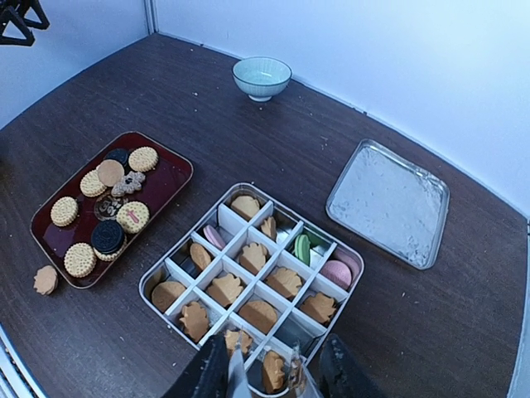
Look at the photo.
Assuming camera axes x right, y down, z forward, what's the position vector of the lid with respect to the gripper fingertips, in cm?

18.8, -4.9, 32.3

